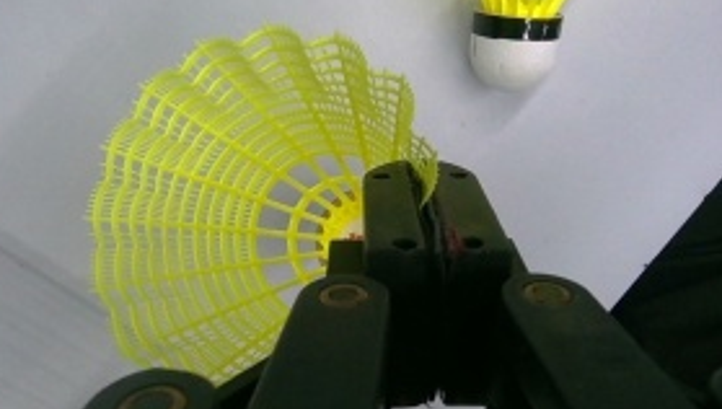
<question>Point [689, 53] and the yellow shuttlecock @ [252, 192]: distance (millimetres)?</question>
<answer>168mm</answer>
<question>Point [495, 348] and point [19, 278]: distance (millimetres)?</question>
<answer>147mm</answer>
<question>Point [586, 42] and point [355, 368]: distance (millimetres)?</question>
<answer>171mm</answer>
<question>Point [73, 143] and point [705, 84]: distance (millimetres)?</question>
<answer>220mm</answer>
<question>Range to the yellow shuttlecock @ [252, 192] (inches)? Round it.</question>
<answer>6in</answer>
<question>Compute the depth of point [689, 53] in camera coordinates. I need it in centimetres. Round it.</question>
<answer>21cm</answer>
